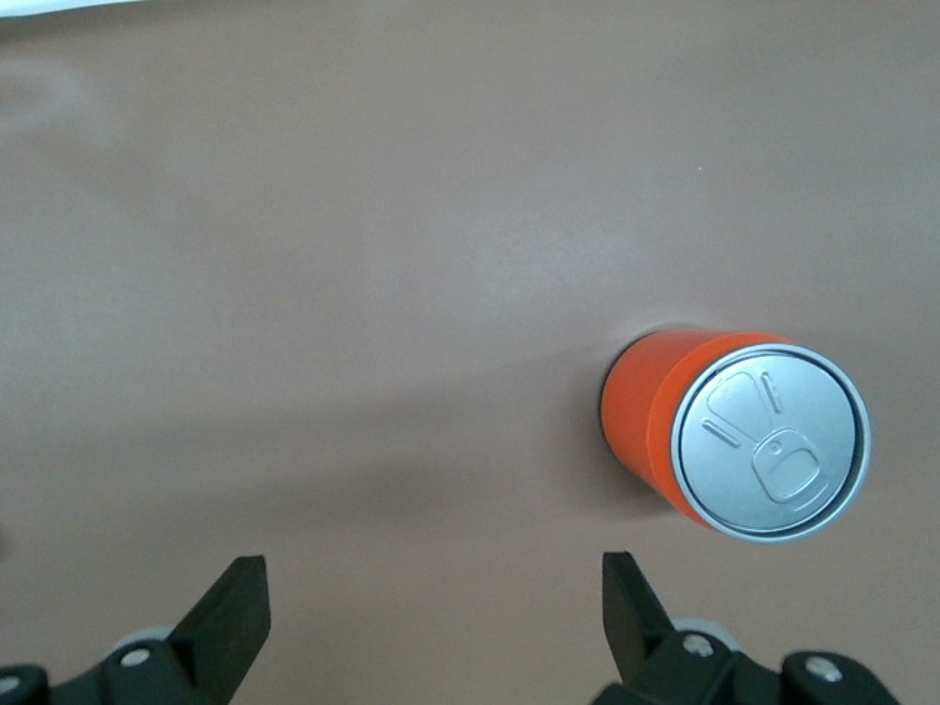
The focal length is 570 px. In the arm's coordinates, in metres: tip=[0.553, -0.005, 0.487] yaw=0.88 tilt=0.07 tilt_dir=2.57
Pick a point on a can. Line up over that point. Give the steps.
Can: at (745, 426)
Where the gripper would land: (463, 386)
Offset right in the picture ≈ 0.233 m
Offset up in the picture ≈ -0.016 m
Picture right, in the arm's axes = (cos(yaw), sin(yaw)) = (cos(0.88), sin(0.88)) = (0.637, 0.771)
Picture up, in the arm's axes = (-sin(yaw), cos(yaw)) = (-0.771, 0.637)
Move = offset right · picture right + offset up · picture up = 0.233 · (0.637, 0.771) + (-0.016) · (-0.771, 0.637) = (0.161, 0.169) m
New position = tip + move = (0.553, -0.005) + (0.161, 0.169) = (0.714, 0.164) m
Length of the move = √(0.161² + 0.169²) = 0.233 m
Lined up to begin with (within 0.02 m)? 0.233 ≥ 0.02, so no
